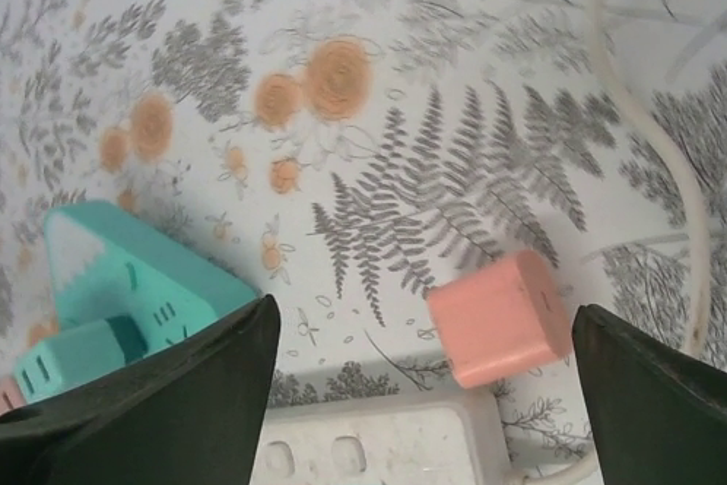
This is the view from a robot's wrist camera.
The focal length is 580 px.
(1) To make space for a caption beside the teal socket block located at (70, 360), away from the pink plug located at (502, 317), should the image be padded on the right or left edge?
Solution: left
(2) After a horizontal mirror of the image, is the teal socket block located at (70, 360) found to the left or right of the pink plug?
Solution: right
